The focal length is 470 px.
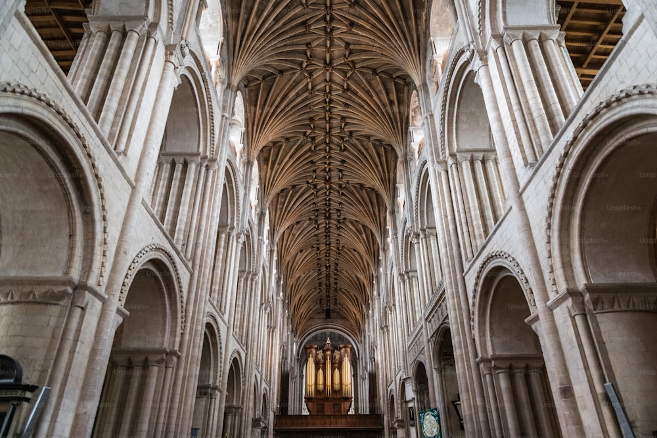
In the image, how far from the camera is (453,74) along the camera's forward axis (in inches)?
533

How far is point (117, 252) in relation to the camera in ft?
27.0

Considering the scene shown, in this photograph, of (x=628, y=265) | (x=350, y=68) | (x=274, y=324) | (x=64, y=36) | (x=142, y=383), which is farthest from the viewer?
(x=274, y=324)

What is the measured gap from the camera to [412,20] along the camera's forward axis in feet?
56.4

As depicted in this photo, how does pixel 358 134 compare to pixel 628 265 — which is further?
pixel 358 134

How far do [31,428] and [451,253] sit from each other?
1055 cm

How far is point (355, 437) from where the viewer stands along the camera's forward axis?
3041 cm

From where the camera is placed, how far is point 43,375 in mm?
6547

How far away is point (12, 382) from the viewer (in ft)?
19.7

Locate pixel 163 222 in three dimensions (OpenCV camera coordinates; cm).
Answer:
(-443, 9, 1261)

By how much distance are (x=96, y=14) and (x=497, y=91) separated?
8.75 meters

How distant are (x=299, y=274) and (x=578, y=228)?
113 ft

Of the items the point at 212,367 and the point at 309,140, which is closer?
the point at 212,367

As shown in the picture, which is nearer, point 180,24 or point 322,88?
point 180,24

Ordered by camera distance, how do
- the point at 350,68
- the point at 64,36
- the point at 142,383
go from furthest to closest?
the point at 350,68, the point at 64,36, the point at 142,383

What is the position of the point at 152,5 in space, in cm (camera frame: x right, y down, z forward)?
(-389, -470, 1033)

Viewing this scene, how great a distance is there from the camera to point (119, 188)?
845 centimetres

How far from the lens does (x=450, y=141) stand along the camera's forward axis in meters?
14.2

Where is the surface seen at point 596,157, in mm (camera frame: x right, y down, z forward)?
(3954, -912, 6926)

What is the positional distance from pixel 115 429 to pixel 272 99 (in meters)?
15.7

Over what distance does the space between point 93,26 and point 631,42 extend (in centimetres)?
988

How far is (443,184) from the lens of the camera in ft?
46.3

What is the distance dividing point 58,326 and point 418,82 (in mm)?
14137
